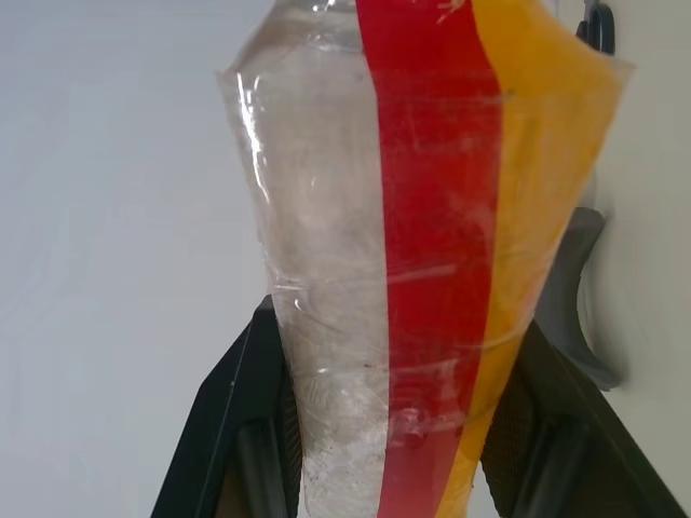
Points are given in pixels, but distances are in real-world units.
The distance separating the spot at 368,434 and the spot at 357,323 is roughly 0.8 inches.
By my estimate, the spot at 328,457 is 2.9 inches from the camera.
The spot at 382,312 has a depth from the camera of 2.4 inches.
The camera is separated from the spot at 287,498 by 2.8 inches.
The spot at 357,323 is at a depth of 2.4 inches.
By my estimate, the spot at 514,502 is 2.5 inches from the camera.
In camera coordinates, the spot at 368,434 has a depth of 2.7 inches.
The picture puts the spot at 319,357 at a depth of 2.6 inches.
